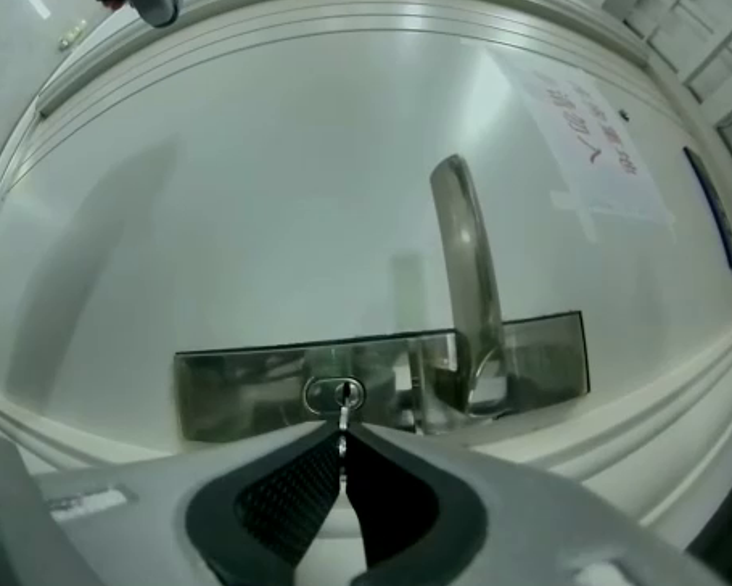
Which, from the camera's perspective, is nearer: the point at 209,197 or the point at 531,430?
the point at 531,430

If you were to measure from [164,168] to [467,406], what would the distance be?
13.30 inches

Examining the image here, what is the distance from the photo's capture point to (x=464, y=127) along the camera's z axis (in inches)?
8.25

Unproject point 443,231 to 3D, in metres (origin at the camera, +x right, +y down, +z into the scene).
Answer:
(0.040, -0.032, 0.121)

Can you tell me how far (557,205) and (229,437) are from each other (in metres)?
0.338

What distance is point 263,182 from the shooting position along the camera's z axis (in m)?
0.191

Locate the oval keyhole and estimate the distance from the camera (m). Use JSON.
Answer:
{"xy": [343, 396], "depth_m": 0.148}

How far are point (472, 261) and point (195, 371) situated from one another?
0.642ft

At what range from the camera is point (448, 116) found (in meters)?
0.212

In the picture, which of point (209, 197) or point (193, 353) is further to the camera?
point (209, 197)

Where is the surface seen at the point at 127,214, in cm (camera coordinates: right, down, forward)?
(-25.3, -8.6, 18.5)

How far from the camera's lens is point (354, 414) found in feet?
0.484

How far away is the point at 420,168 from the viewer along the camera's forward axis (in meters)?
0.196

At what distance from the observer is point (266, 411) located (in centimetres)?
14.3

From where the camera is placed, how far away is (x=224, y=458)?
2.43 inches

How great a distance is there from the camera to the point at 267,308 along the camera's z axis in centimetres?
16.7

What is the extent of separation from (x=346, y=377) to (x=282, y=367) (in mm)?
44
